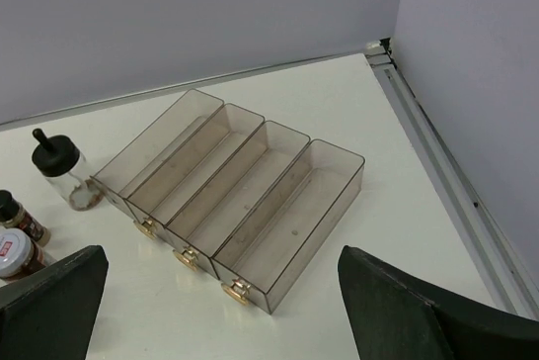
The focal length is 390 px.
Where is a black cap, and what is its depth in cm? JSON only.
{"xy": [55, 156], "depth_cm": 54.1}
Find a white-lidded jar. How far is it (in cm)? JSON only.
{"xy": [11, 255], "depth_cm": 46.9}
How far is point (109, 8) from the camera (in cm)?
65.2
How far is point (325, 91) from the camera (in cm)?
66.6
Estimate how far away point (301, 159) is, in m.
0.531
